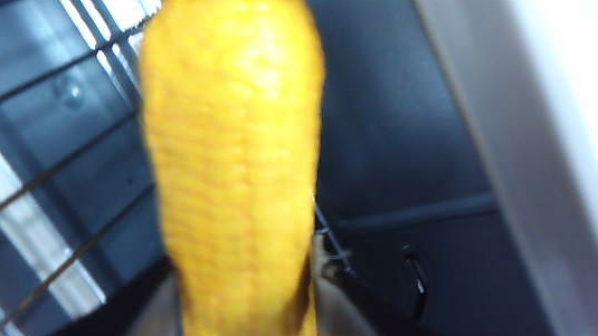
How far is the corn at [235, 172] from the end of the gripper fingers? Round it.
4 cm
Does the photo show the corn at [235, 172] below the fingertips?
no
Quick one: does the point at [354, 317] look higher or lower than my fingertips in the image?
lower
